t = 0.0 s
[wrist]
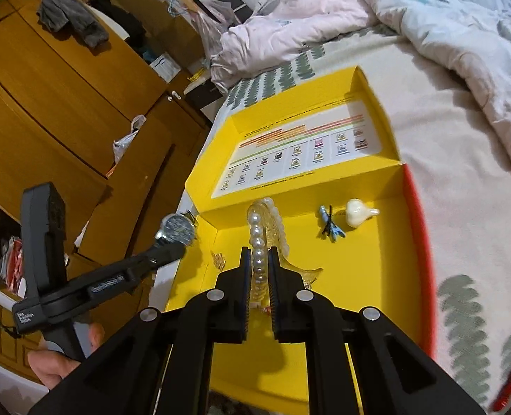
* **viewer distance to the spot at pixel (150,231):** 40 inches.
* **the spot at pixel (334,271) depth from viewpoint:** 9 inches.
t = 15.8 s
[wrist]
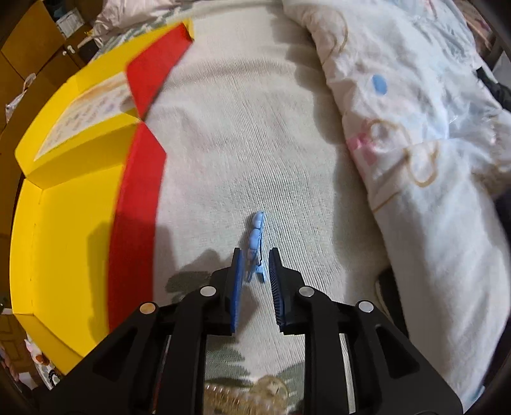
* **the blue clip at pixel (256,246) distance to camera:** 6 inches.
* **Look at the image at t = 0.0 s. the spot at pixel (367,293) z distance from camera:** 8 inches.
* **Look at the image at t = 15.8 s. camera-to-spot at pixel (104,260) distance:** 6 inches.
